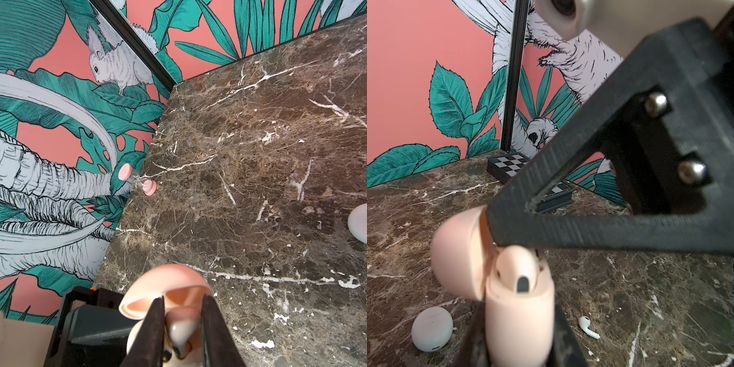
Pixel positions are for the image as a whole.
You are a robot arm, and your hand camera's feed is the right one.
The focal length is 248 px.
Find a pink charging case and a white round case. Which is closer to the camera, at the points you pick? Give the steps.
Pink charging case: pixel (515, 345), depth ≈ 6.5 cm
White round case: pixel (432, 329), depth ≈ 30.4 cm
Depths: 6.5 < 30.4
Closer: pink charging case
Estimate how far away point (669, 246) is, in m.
0.069
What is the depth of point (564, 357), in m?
0.068
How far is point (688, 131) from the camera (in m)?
0.070
